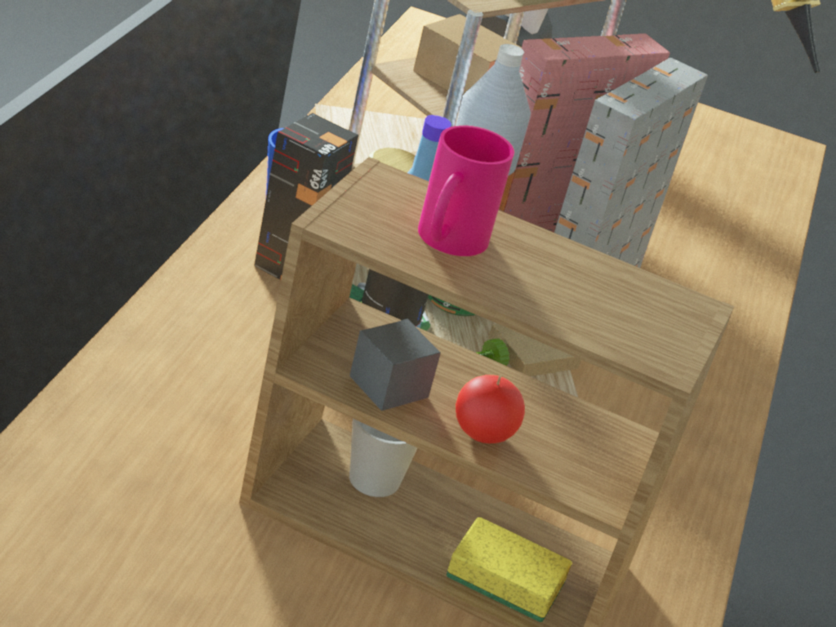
<question>camera to the sponge seen at column 509, row 569 distance pls
I need it in meters. No need to be exact.</question>
<answer>1.5</answer>
<question>So how far away from us is the cube seen at column 394, row 364 in this picture in meters? No need to be exact.</question>
<answer>1.4</answer>
<question>Which of the spot at column 668, row 353 and the spot at column 548, row 371 is the camera farther from?</question>
<answer>spot at column 548, row 371</answer>
<question>From this vantage point, how far off is the box seen at column 300, row 181 in meters? No need to be exact.</question>
<answer>1.8</answer>
<question>Which lies at the greater depth: the spot at column 341, row 46 or the spot at column 449, row 566?</question>
<answer>spot at column 341, row 46</answer>
<question>Please report the distance between the lens and the spot at column 470, row 81. I need it in meters. No need to be exact.</question>
<answer>2.0</answer>
